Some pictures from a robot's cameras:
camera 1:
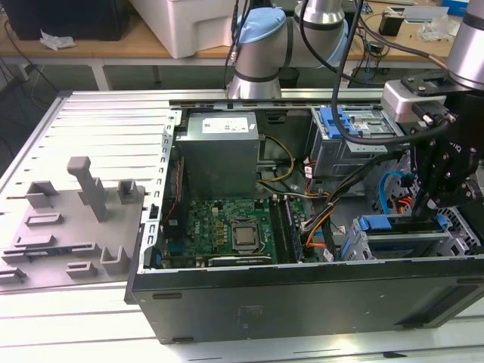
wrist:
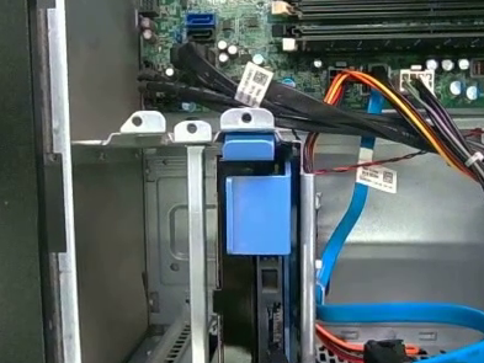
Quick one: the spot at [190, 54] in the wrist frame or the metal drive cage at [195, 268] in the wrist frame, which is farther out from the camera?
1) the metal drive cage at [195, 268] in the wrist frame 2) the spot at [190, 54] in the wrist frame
2
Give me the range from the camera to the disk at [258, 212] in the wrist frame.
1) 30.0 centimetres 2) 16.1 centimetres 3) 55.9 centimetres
2
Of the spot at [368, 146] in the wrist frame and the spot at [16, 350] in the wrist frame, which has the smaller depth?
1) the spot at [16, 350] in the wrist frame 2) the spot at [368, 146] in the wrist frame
1
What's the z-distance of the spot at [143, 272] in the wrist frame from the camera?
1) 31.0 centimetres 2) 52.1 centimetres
1
